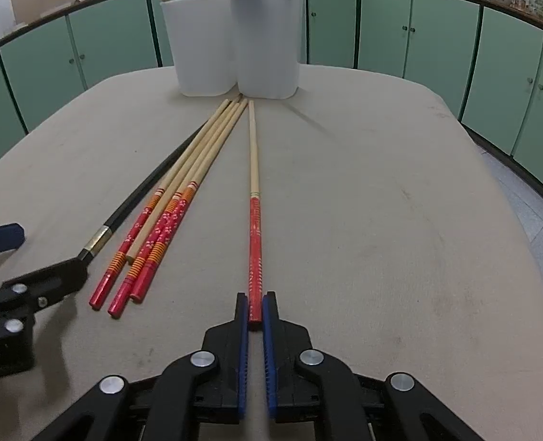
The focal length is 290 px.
d_depth(pixel (462, 30), pixel (8, 238)): 87 cm
pixel (462, 30) to pixel (8, 238) dist: 174 cm
pixel (370, 142) z distance from camera: 22 cm
camera range to pixel (445, 139): 23 cm
pixel (242, 119)/pixel (459, 103) farther from lens: pixel (459, 103)
camera depth of pixel (16, 211): 18 cm
Euclidean distance pixel (445, 139) to pixel (459, 103): 144 cm
